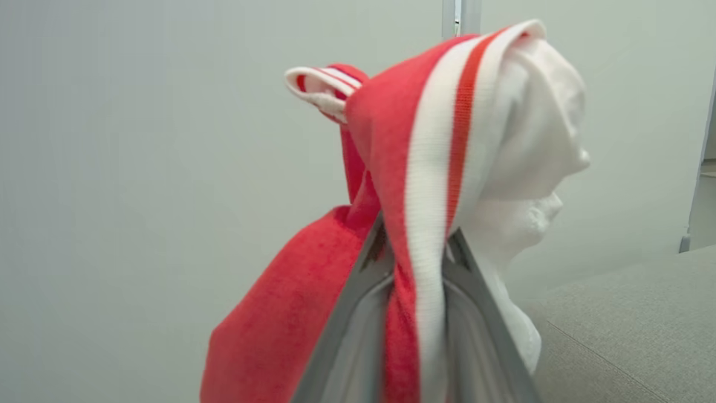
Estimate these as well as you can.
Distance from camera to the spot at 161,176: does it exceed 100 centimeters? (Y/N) N
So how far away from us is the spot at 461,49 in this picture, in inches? approximately 3.1 inches
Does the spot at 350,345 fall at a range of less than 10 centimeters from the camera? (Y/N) Y
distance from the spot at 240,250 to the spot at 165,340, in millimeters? approximately 195 millimeters
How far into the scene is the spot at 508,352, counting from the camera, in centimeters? approximately 6.0 centimeters
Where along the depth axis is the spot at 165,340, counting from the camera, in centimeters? approximately 65.1 centimeters
